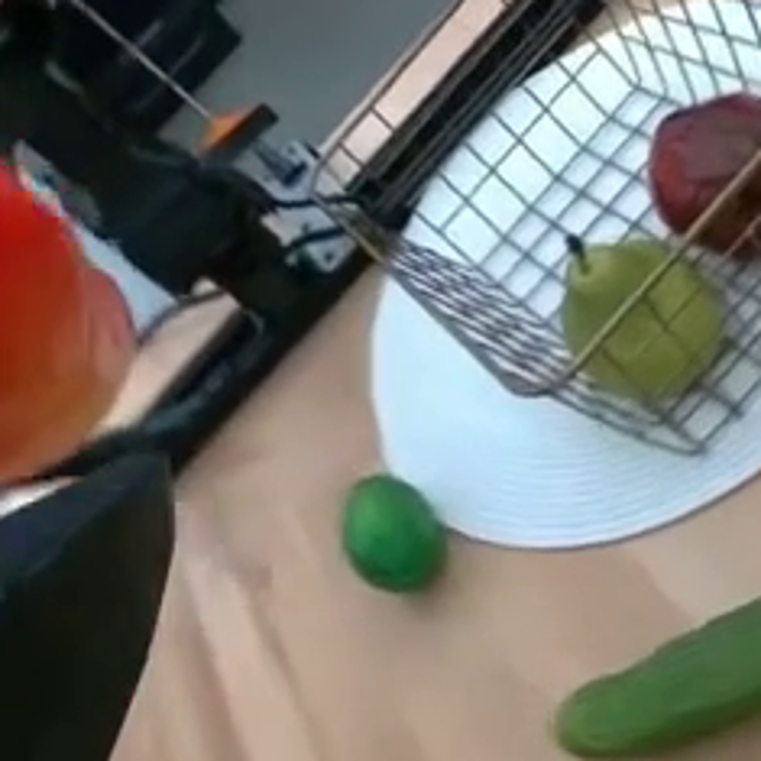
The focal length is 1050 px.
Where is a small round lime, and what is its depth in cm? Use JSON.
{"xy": [393, 532], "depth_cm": 53.8}
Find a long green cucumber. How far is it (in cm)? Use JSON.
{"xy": [746, 642], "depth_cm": 39.3}
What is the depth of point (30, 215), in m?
0.186
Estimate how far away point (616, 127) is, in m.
0.658
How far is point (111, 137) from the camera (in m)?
0.645
